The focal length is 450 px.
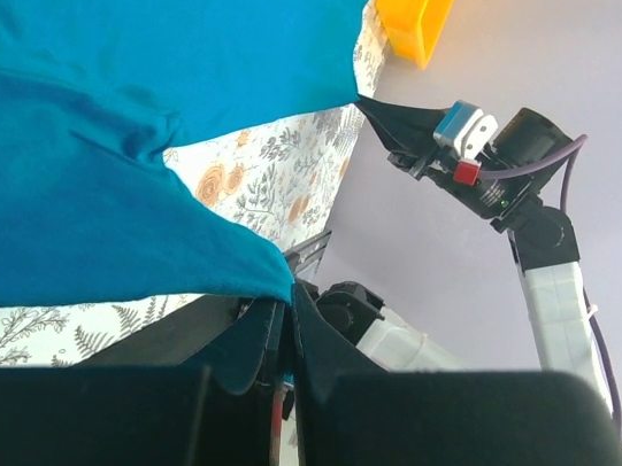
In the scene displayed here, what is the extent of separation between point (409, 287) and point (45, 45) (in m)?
0.770

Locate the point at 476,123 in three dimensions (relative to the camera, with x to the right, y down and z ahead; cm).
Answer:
(14.6, -9.7, 40.4)

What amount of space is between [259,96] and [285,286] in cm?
25.8

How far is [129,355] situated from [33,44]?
0.236m

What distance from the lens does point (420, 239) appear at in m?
0.836

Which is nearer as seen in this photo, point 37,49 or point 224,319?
point 37,49

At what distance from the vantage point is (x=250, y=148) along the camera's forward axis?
386 millimetres

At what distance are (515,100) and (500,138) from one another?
0.329 metres

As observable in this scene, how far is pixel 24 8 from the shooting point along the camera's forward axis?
15.2 centimetres

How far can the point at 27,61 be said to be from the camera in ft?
0.514

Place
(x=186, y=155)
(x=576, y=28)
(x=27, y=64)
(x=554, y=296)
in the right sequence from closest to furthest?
1. (x=27, y=64)
2. (x=186, y=155)
3. (x=554, y=296)
4. (x=576, y=28)

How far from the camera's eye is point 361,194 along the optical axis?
84.6cm

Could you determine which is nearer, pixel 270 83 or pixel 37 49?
pixel 37 49

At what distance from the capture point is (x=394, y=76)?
79.2cm

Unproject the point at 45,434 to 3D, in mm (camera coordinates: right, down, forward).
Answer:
(-18, 13, 29)

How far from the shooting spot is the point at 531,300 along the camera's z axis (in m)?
0.510

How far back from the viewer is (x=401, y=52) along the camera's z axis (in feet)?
2.356

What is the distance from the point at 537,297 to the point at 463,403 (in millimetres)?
531

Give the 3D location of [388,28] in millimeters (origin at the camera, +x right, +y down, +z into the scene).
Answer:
(105, -281, 619)

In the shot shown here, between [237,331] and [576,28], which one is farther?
[576,28]

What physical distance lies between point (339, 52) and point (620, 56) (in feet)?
1.654

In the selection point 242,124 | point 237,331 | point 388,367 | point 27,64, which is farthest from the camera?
point 388,367

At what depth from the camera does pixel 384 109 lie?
1.655 ft
